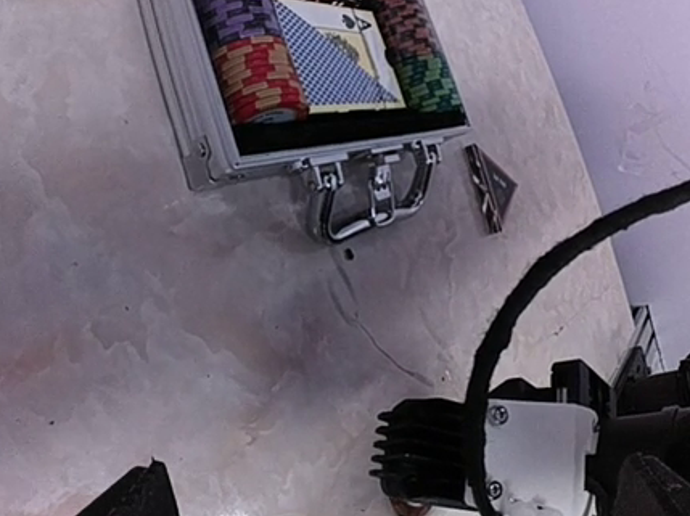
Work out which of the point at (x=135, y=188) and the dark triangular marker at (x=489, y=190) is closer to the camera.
The point at (x=135, y=188), it seems.

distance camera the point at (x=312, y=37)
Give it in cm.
27.1 cm, roughly.

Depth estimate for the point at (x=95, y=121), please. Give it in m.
Around 0.202 m.

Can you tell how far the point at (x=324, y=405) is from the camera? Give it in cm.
25.7 cm.

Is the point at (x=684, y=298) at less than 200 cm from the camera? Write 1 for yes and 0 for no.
1

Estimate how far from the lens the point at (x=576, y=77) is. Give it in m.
The point at (x=576, y=77) sits about 0.696 m away.

